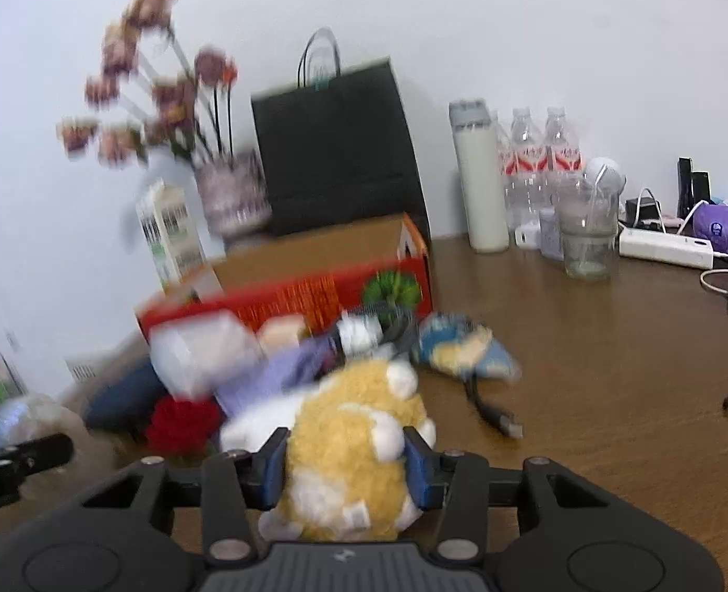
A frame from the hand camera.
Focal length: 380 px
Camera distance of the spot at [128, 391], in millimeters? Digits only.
273
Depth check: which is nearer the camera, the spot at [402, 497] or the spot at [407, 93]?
spot at [402, 497]
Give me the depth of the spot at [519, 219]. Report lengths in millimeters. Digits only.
644
